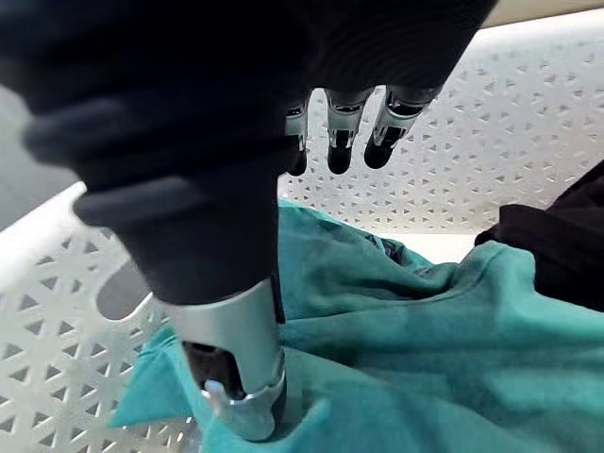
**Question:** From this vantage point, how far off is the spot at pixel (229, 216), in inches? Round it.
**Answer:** It's about 2 in away.

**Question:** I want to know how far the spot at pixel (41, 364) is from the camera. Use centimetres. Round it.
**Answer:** I'd say 12 cm.

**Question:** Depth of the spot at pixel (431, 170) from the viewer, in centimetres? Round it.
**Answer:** About 26 cm.

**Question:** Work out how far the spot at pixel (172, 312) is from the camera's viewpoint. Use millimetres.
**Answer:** It's 64 mm away.

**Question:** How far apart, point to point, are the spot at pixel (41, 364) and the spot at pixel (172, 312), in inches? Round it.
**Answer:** 4 in or so.

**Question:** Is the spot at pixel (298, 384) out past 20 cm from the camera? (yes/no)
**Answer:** no

